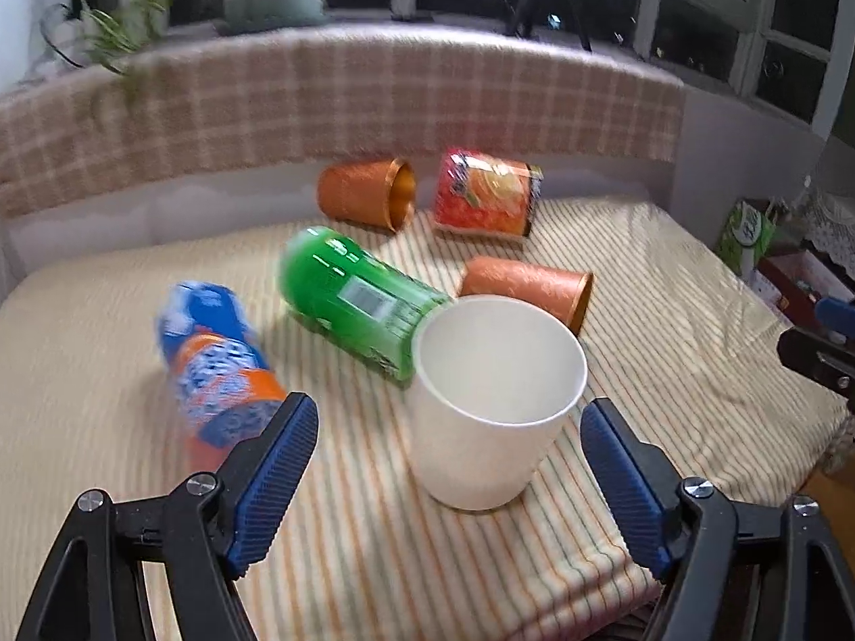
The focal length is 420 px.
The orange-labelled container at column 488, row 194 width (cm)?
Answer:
The real-world width of the orange-labelled container at column 488, row 194 is close to 9.1 cm.
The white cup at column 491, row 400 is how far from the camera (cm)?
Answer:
The white cup at column 491, row 400 lies at roughly 20.7 cm from the camera.
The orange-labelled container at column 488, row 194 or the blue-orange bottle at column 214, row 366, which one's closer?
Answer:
Looking at the blue-orange bottle at column 214, row 366 and the orange-labelled container at column 488, row 194, what sits nearer the lens is the blue-orange bottle.
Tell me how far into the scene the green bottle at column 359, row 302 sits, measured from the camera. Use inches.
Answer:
The camera sees the green bottle at column 359, row 302 at a depth of 9.8 in.
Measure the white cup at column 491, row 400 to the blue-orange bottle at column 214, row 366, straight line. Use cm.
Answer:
In the real scene, the white cup at column 491, row 400 and the blue-orange bottle at column 214, row 366 are separated by 14.2 cm, point to point.
